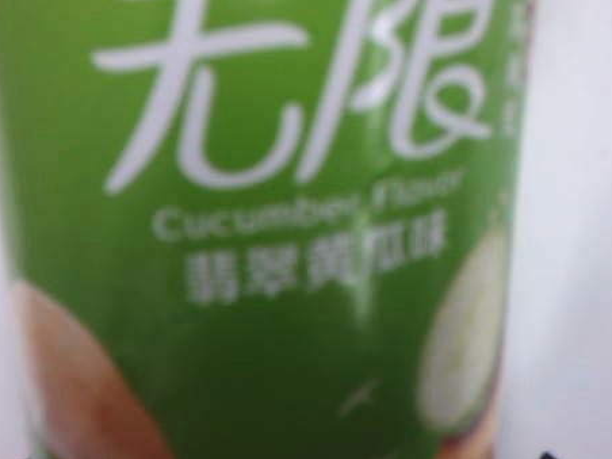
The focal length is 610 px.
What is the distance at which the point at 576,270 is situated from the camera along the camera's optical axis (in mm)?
115

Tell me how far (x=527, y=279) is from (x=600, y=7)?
5.1cm

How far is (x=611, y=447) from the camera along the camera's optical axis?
0.12m

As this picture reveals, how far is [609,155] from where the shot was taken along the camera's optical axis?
0.11 m

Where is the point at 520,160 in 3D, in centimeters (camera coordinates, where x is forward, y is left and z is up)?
(11.0, -3.9, 1.3)

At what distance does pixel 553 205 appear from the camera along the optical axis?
4.44 inches

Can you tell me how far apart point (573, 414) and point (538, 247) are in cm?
3.7

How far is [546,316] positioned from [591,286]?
0.01 meters

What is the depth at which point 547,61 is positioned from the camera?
4.21 inches

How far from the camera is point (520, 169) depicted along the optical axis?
0.11 m

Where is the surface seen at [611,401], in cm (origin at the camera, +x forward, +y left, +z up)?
(12.1, -6.2, -3.5)

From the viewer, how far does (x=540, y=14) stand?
10.5 centimetres

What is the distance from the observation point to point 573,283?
116mm

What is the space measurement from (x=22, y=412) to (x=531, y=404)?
0.11 m

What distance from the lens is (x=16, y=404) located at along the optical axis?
14.0 cm

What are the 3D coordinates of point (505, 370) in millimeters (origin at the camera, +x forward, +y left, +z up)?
(122, -40, -28)

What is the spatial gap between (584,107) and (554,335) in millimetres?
44
